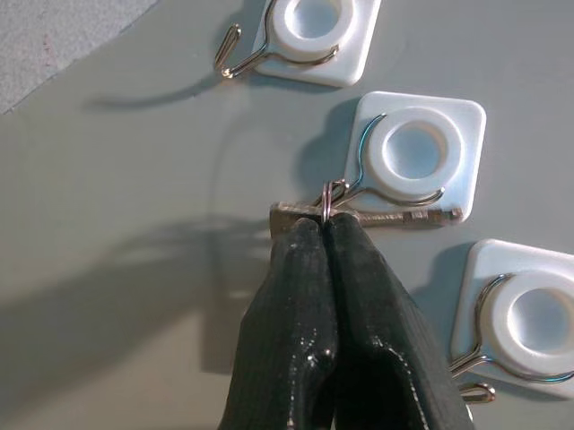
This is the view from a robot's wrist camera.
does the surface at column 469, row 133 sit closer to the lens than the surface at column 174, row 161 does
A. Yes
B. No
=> A
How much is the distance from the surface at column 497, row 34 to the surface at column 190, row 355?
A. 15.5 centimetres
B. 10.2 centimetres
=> A
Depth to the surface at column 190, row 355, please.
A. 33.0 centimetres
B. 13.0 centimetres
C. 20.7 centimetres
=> B
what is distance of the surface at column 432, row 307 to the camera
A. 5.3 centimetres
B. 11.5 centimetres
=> B
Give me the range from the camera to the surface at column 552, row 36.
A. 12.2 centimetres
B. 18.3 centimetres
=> A
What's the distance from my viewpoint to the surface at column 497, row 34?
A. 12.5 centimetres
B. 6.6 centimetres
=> A
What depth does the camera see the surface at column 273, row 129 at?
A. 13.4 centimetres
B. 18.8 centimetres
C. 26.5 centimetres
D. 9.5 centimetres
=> A
